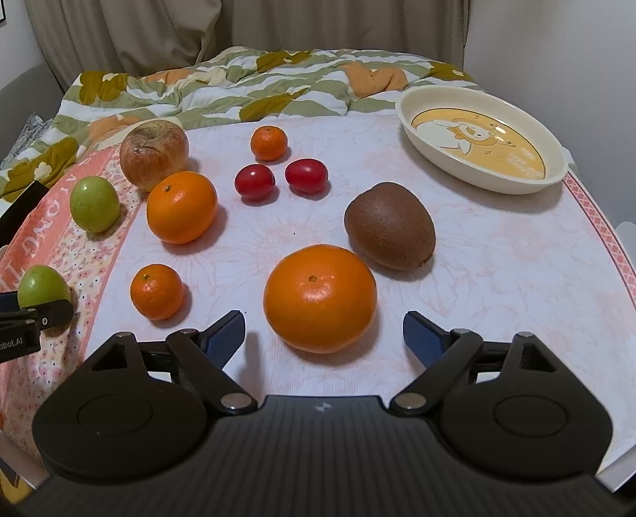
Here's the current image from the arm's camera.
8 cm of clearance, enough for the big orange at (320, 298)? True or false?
true
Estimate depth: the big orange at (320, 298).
roughly 5.3 in
